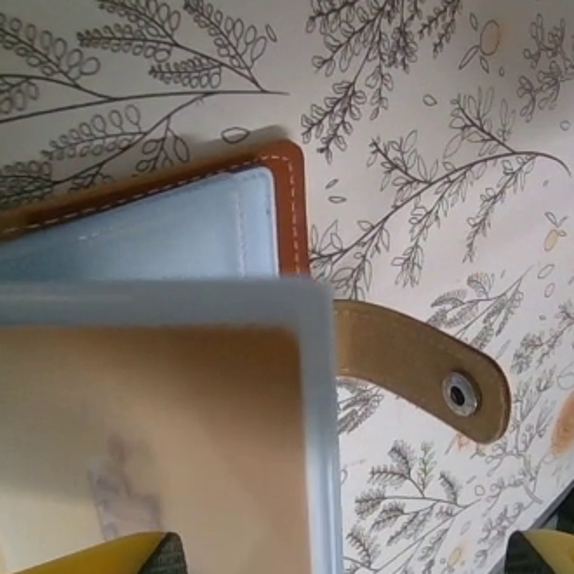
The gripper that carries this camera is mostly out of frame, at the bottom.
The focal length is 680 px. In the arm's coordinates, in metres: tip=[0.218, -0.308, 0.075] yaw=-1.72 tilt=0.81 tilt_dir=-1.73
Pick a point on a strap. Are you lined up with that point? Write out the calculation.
Strap: pixel (393, 352)
Where the gripper would land, going straight down: (253, 497)
Offset right in the picture: about 0.056 m
Offset up in the picture: about -0.005 m (as if seen from straight overhead; perspective puts the point's pixel above the landing spot)
Picture right, in the arm's axes = (cos(yaw), sin(yaw)) = (cos(-1.72), sin(-1.72)) = (-0.149, -0.989)
Picture up, in the arm's axes = (-sin(yaw), cos(yaw)) = (0.989, -0.149)
Move = offset right * picture right + offset up * picture up = 0.056 * (-0.149, -0.989) + (-0.005) * (0.989, -0.149) = (-0.013, -0.055) m
New position = tip + move = (0.218, -0.308) + (-0.013, -0.055) = (0.205, -0.363) m
Length of the move = sqrt((-0.013)^2 + (-0.055)^2) = 0.057 m
Lined up (within 0.02 m)? 0.057 >= 0.02, so no
